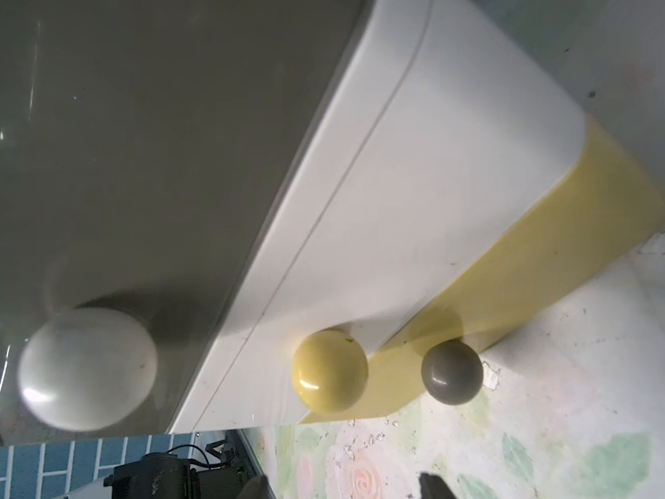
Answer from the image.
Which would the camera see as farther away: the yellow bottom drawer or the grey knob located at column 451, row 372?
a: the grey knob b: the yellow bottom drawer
a
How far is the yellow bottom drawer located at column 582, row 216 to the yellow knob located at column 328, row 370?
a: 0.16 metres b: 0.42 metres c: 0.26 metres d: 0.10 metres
d
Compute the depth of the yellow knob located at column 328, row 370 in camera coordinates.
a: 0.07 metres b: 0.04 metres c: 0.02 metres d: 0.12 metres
d
